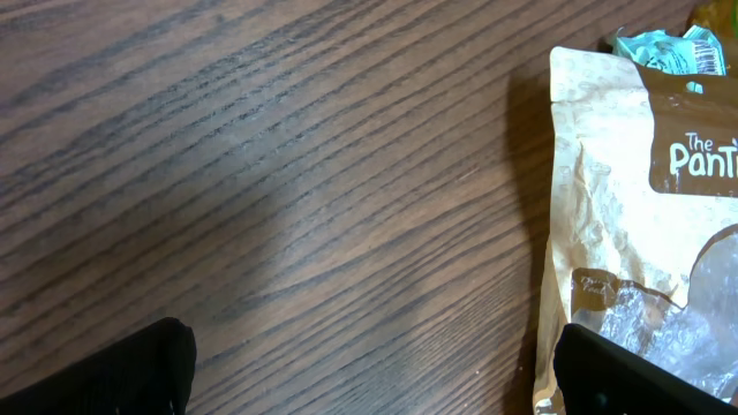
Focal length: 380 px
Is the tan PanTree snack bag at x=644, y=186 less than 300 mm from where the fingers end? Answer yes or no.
yes
